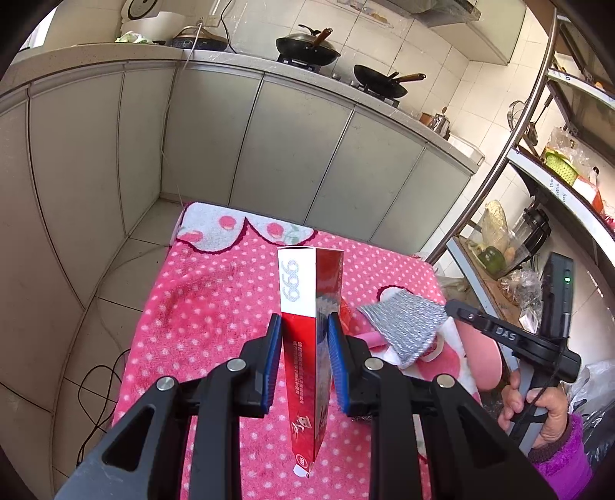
farther object (point (232, 230) | point (263, 116)) = point (263, 116)
nearer item, point (198, 75) vs point (363, 302) = point (363, 302)
camera distance difference point (247, 444) vs point (253, 398) (centimeters) = 10
point (336, 180) camera distance (centimeters) = 106
